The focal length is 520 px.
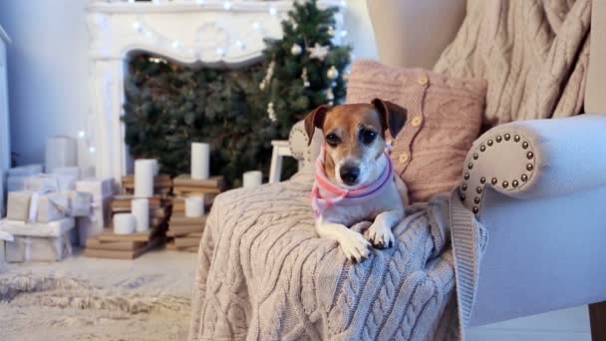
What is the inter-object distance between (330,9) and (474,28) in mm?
844

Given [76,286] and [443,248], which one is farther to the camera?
[76,286]

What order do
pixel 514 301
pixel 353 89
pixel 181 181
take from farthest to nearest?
pixel 181 181 → pixel 353 89 → pixel 514 301

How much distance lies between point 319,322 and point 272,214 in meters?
0.32

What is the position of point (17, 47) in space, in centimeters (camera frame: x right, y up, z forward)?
(-153, 66, 279)

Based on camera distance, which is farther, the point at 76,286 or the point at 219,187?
the point at 219,187

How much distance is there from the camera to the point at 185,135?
2699 mm

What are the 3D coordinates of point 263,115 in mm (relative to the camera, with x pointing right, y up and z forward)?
(-196, 276, 2588)

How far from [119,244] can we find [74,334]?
2.52 feet

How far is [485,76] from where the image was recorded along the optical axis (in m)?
1.63

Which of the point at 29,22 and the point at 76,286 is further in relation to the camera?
the point at 29,22

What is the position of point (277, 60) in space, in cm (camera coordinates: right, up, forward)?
(-12, 50, 235)

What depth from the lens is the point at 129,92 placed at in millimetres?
2670

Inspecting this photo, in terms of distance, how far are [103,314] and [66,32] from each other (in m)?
1.67

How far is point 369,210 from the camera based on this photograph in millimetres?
1128

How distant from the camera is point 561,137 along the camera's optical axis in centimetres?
98

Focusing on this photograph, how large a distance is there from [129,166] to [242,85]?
742 mm

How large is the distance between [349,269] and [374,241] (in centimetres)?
8

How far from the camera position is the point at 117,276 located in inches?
84.0

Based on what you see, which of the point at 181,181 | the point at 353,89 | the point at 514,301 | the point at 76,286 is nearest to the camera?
the point at 514,301

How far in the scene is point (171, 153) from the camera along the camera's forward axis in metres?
2.71

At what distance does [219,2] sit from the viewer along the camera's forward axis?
2551mm

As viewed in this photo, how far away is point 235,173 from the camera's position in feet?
8.80
